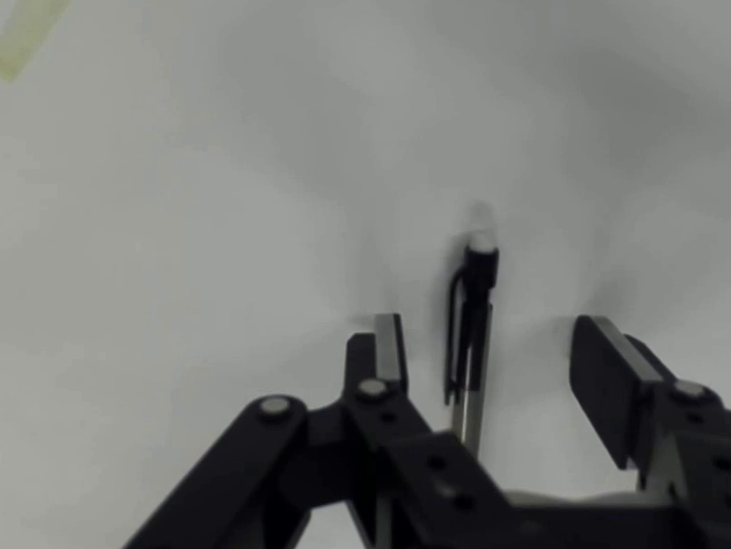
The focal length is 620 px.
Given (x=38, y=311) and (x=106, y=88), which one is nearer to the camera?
(x=106, y=88)

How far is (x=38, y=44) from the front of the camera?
0.15 meters

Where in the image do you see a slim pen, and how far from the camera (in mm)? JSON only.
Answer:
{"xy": [471, 343], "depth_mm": 169}

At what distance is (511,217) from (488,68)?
0.04m

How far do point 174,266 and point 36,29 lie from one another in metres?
0.06

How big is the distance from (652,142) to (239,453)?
0.390 feet

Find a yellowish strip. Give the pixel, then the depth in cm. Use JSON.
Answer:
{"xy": [35, 22], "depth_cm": 14.8}

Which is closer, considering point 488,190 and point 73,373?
point 488,190

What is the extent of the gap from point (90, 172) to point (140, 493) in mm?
99

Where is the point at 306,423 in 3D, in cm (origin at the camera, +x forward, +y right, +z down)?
(11.7, -1.1, 2.8)

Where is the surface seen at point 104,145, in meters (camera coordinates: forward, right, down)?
(0.156, -0.065, -0.032)

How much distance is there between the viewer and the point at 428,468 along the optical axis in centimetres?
9.3

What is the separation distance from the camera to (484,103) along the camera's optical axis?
149 mm

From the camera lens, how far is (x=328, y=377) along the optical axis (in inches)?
6.91

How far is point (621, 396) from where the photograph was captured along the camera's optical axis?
5.38 inches

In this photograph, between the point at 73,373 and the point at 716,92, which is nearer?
the point at 716,92

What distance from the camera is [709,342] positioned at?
0.550ft

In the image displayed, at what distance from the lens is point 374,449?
10.4cm

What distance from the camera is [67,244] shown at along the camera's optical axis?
0.543 ft
